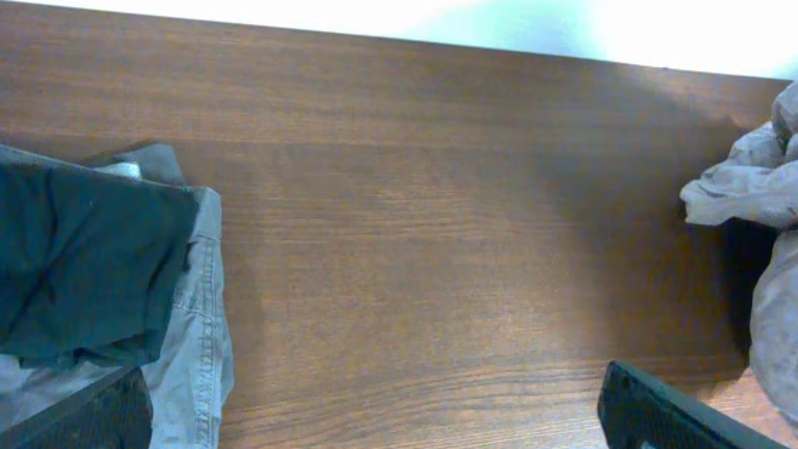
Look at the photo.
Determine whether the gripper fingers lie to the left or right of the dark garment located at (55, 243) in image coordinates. right
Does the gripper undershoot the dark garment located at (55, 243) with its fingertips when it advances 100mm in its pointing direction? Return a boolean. true
